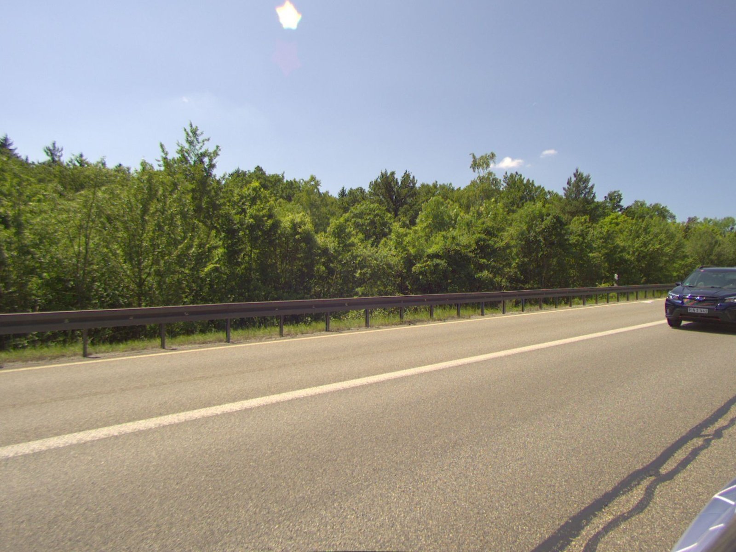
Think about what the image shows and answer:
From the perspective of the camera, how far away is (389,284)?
21626 millimetres

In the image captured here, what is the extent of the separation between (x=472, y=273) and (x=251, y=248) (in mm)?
10686

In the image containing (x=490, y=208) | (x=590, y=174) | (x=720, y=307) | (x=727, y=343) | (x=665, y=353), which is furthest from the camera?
(x=590, y=174)

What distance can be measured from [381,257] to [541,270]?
17.2 meters

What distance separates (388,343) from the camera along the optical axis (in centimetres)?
916

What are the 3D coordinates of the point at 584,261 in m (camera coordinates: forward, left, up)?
(35.72, -16.81, 1.05)

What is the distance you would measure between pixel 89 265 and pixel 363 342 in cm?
1156

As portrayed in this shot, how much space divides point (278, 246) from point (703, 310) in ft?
55.9

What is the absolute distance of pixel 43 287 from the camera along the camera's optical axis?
14430mm

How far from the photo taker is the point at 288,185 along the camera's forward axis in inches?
1894

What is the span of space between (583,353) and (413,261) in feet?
47.7

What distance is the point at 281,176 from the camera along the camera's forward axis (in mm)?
55597

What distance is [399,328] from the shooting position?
453 inches

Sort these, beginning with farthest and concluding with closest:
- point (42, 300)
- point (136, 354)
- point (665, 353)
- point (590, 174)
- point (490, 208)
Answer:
point (590, 174) → point (490, 208) → point (42, 300) → point (665, 353) → point (136, 354)

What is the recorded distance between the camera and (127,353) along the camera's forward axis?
8.23m

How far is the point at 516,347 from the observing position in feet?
29.5

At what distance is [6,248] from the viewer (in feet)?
43.3

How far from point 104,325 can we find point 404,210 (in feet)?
156

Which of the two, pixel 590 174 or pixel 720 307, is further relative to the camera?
pixel 590 174

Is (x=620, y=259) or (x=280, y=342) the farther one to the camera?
(x=620, y=259)

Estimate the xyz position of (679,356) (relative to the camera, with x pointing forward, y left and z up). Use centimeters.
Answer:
(833, -562, -139)

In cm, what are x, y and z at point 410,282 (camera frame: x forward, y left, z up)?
(2327, -214, -32)
